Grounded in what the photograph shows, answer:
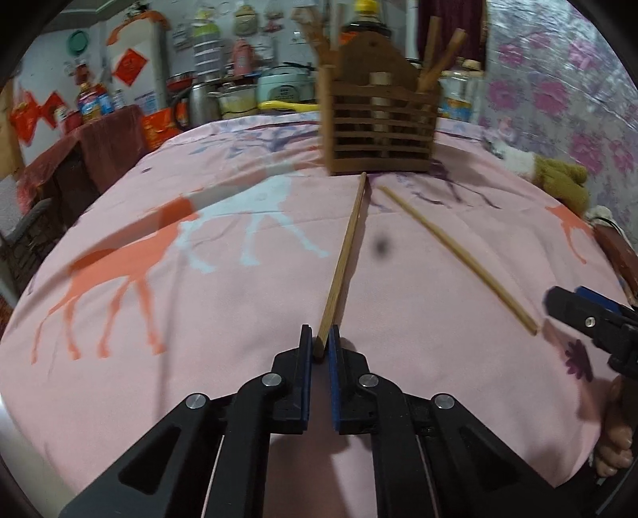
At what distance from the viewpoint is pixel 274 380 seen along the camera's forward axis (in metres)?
0.077

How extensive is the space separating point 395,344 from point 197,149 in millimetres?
499

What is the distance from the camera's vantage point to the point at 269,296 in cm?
15.0

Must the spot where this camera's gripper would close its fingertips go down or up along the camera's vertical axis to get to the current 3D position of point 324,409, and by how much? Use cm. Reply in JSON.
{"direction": "down", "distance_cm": 2.9}

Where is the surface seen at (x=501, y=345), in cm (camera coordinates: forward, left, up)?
(11.6, -11.1, -4.5)

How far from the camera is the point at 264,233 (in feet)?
0.646

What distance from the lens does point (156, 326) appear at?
0.425 feet

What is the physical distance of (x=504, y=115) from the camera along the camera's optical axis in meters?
0.490

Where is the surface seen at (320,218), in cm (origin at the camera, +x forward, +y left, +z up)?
(21.1, 0.0, 4.6)

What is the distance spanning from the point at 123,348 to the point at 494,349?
231mm

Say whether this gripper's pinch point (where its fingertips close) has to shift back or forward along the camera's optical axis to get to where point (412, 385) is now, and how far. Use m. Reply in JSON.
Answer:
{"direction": "back", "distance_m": 0.024}

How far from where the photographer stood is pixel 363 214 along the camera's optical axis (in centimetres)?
21.5

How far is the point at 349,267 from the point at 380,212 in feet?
0.264

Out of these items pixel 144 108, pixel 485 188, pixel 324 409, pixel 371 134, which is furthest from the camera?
pixel 144 108

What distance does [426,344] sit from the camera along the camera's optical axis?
0.403ft

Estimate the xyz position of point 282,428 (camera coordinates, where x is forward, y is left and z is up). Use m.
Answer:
(0.065, 0.012, -0.050)

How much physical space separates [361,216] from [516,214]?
204 mm

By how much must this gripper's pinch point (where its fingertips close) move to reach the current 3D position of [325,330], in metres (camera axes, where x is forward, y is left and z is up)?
(-0.001, -0.003, 0.003)

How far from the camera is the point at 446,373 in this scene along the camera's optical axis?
109 millimetres

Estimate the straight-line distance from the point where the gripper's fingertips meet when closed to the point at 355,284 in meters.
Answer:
0.043

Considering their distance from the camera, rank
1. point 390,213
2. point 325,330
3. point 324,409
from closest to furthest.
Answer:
point 324,409 < point 325,330 < point 390,213

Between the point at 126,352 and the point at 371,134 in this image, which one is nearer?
the point at 126,352

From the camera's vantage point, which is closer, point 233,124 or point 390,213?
point 390,213

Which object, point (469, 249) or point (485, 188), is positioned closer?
point (469, 249)

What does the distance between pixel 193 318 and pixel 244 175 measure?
0.619 ft

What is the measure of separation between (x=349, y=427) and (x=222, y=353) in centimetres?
8.2

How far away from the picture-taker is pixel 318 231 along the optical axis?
19.7cm
